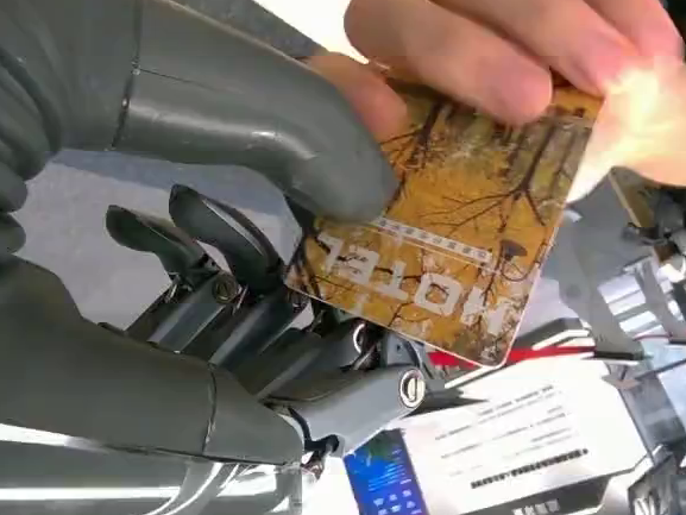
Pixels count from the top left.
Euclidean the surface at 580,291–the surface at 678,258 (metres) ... 1.67
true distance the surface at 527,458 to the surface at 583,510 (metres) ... 0.93
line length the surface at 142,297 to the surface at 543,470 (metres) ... 6.25
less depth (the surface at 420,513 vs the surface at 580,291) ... surface at 580,291
